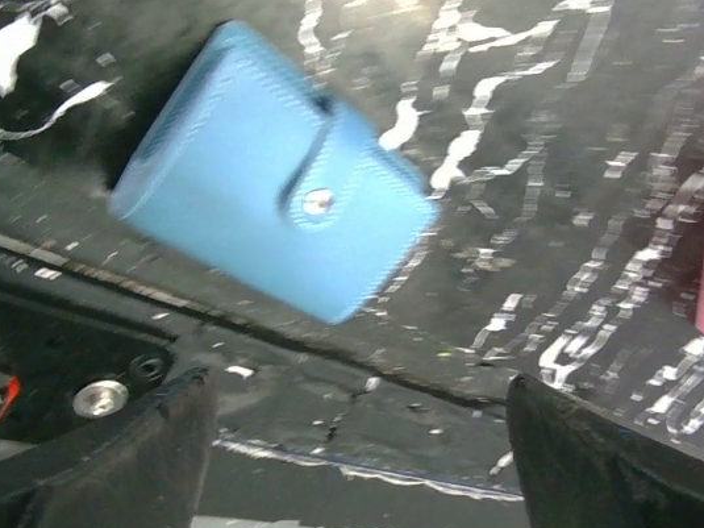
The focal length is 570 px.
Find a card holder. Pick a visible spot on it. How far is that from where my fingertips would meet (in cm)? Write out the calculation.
Where the fingertips would meet: pixel (358, 385), depth: about 14.9 cm
Card holder: pixel (263, 183), depth: about 19.8 cm
Forward = object depth - fingertip depth = 19.8 - 14.9 = 4.9 cm
Right of the fingertips: about -3.4 cm
Down from the fingertips: about -6.4 cm
Total distance = sqrt(forward^2 + right^2 + down^2) = sqrt(4.9^2 + (-3.4)^2 + (-6.4)^2) = 8.7 cm
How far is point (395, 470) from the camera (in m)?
0.381
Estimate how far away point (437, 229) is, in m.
0.278
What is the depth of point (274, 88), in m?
0.185
